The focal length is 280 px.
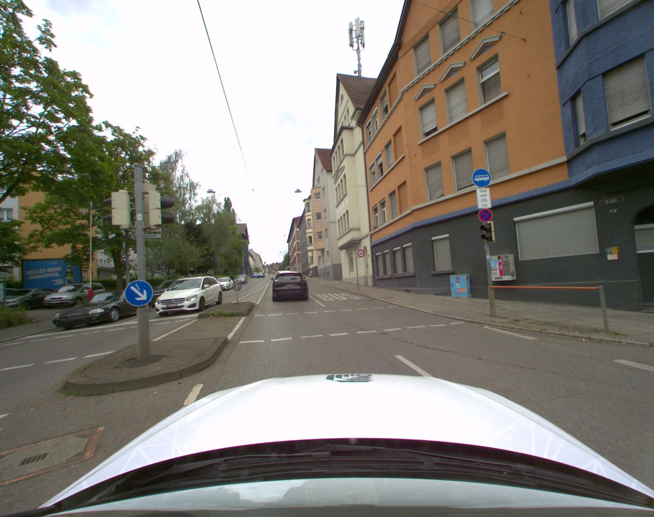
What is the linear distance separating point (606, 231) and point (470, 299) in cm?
500

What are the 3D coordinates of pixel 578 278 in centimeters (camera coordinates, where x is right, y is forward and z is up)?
(855, 896, -67)

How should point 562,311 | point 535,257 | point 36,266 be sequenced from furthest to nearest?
point 36,266, point 535,257, point 562,311

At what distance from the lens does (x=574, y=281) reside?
9068 millimetres

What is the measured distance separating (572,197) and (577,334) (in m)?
5.81

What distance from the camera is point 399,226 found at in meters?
17.2

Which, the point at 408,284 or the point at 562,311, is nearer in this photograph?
the point at 562,311

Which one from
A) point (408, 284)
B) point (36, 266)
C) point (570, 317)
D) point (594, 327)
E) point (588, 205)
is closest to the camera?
point (594, 327)

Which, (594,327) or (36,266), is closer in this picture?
(594,327)

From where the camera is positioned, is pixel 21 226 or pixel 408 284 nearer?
pixel 408 284

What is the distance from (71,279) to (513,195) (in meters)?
31.1

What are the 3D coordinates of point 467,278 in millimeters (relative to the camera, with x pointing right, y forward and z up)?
(6328, 12164, -893)

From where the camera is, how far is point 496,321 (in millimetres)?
7448

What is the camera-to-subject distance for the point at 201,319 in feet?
33.0

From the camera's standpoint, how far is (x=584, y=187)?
29.1 feet

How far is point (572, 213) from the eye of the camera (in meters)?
9.26

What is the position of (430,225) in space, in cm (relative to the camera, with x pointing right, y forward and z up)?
(539, 1427, 168)

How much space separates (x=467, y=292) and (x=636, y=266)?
5348 mm

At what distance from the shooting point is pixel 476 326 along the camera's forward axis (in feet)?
23.6

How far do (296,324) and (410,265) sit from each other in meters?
9.99

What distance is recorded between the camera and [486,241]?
11706mm

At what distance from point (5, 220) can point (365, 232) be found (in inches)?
1351

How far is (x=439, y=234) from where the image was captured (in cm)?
1379
